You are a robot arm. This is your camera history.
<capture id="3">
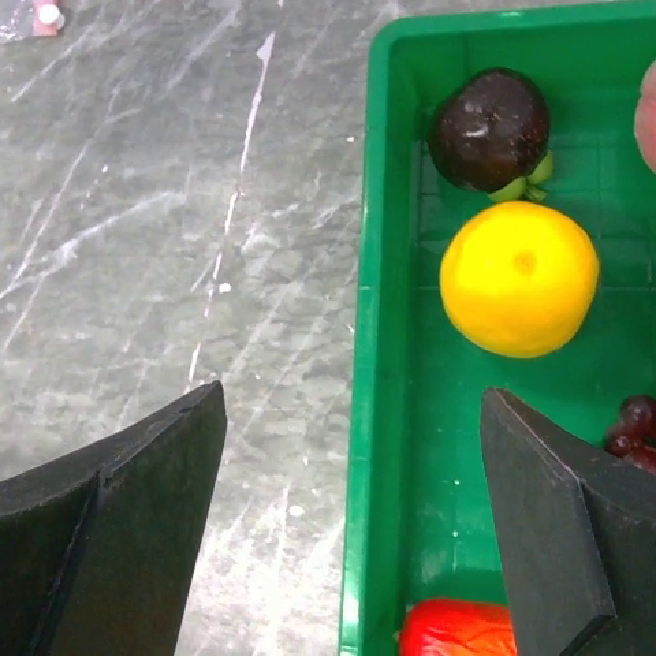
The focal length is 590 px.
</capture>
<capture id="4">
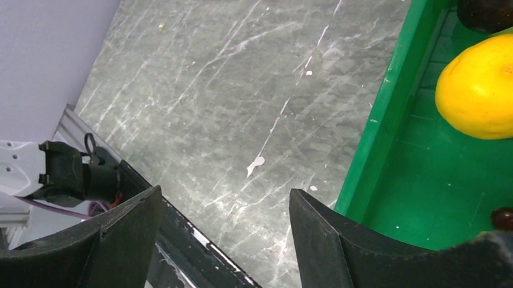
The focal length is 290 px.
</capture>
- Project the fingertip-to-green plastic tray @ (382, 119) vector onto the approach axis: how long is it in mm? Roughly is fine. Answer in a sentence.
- The along-axis distance from the fingertips to the green plastic tray @ (382, 119) works out to 101 millimeters.
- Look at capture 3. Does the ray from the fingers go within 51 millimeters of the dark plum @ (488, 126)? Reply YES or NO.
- NO
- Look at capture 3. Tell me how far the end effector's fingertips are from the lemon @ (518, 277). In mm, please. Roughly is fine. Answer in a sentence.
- From the fingertips, the distance to the lemon @ (518, 277) comes to 142 millimeters.
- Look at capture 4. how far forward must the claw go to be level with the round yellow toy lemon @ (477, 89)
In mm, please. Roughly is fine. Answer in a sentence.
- Along the tool axis, the round yellow toy lemon @ (477, 89) sits beyond the tool tip by 89 millimeters.
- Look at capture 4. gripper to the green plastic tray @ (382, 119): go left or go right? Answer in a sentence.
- To grasp the green plastic tray @ (382, 119), the jaws have to slide right.
